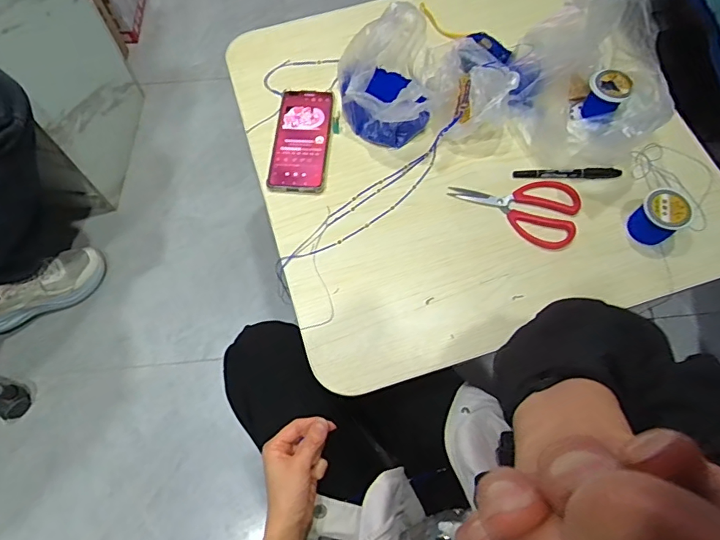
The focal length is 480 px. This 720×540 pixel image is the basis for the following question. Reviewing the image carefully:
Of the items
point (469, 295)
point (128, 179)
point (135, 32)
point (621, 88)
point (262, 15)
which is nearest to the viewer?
point (469, 295)

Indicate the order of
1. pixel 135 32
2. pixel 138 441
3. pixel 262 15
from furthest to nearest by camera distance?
pixel 262 15 → pixel 135 32 → pixel 138 441

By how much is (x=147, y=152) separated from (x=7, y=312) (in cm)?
51.5

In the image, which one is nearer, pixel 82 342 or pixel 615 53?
pixel 615 53

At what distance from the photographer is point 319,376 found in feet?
1.823

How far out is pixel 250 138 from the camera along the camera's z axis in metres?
0.688

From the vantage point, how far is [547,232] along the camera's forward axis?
61.5cm

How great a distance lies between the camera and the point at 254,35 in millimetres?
741

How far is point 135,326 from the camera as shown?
1101 mm

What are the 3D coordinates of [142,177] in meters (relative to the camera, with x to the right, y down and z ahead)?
(-0.568, -0.243, 1.266)

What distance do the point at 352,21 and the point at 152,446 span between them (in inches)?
35.61

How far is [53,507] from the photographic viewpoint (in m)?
0.974

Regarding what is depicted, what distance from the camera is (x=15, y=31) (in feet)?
2.760

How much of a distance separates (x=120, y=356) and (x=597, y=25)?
3.494ft

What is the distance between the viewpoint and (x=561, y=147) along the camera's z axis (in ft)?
2.141

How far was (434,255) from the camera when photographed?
60.7 cm

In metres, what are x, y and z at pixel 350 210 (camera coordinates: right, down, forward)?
(-0.012, -0.078, 0.637)

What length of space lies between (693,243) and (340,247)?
44.7 cm

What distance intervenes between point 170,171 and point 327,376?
0.949 meters

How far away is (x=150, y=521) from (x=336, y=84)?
89.9cm

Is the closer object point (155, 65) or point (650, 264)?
point (650, 264)

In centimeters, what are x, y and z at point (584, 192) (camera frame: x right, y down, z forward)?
(29.4, -10.2, 63.4)
